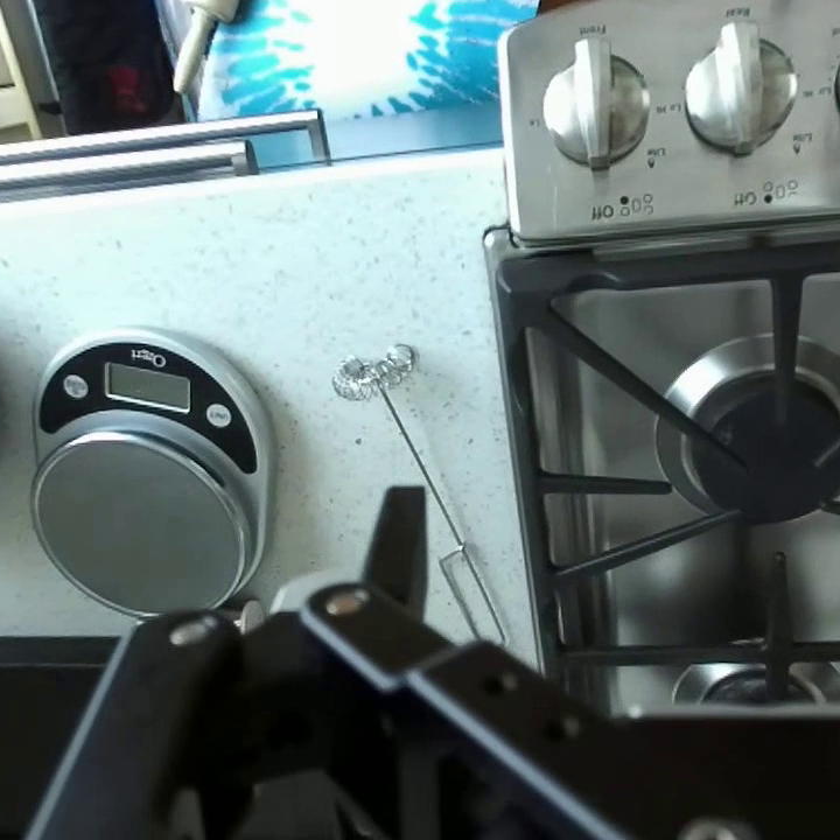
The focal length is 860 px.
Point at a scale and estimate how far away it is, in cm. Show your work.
Location: (151, 494)
Edges: (38, 469), (274, 476)
Apparent size = √((274 - 38)² + (476 - 469)²) = 236 px
Physical size ≈ 14.4 cm
Depth = focal length × physical size / apparent size = 860 × 14.4 / 236 = 52.5 cm
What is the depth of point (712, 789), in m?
0.076
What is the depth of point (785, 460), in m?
0.489
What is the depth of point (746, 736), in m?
0.093
